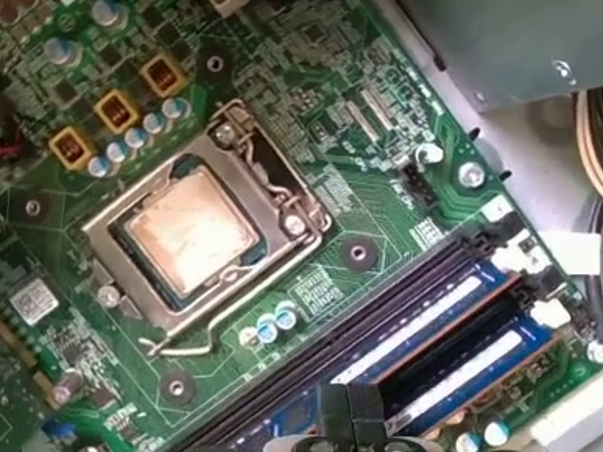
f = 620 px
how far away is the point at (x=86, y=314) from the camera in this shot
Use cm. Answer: 20.3cm.
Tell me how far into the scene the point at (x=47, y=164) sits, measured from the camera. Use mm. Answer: Roughly 197mm from the viewpoint.
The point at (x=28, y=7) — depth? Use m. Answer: Approximately 0.191m.
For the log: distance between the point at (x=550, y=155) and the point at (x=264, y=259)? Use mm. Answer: It comes to 101mm.
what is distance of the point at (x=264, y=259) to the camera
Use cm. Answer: The camera is 19.5cm from the point at (x=264, y=259).
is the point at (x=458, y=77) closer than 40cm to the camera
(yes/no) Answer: yes
